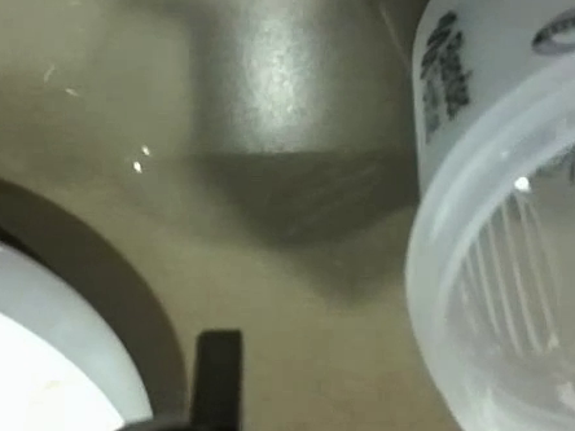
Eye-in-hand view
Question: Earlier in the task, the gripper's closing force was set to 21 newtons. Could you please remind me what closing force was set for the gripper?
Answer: The gripper's closing force was set to 21 newtons.

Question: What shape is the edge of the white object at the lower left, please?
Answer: Curved, like a circle.

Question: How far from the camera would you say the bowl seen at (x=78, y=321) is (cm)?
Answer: 27.8

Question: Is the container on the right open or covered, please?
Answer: Open.

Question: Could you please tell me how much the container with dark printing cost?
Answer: Can't tell from the photo.

